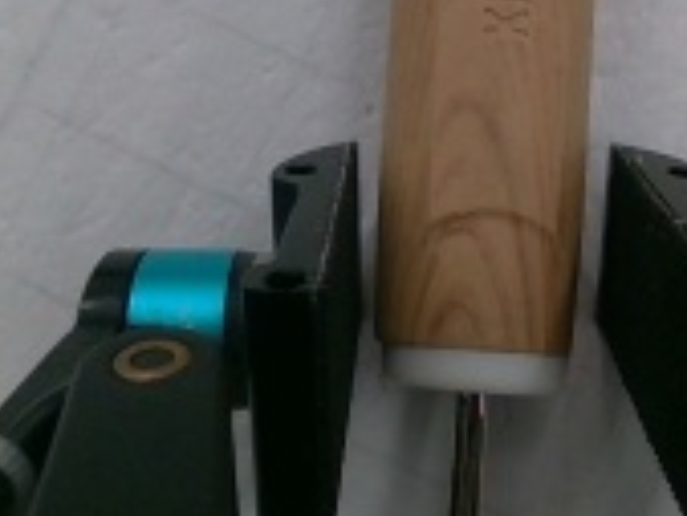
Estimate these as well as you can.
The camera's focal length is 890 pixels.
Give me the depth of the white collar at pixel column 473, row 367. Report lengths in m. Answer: Approx. 0.083 meters.
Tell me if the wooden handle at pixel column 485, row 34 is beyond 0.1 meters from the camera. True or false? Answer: False.
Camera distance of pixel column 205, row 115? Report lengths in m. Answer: Approx. 0.111 meters.
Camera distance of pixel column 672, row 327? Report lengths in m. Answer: Approx. 0.077 meters.
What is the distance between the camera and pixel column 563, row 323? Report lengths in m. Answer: Approx. 0.084 meters.
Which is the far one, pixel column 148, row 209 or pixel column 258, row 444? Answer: Pixel column 148, row 209.
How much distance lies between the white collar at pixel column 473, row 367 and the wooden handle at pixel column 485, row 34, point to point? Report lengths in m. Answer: Approx. 0.031 meters.
